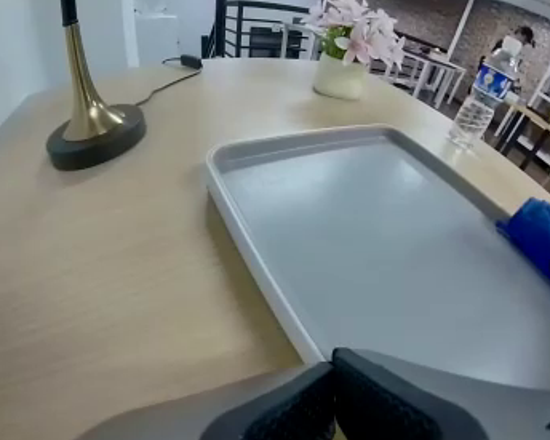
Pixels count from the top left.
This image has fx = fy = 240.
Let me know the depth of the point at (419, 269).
Approx. 162 millimetres
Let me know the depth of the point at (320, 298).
Approx. 145 millimetres
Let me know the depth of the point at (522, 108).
Approx. 1582 millimetres
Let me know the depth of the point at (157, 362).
Approx. 126 millimetres
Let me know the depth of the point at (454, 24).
Approx. 3324 millimetres
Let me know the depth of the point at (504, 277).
Approx. 154 millimetres
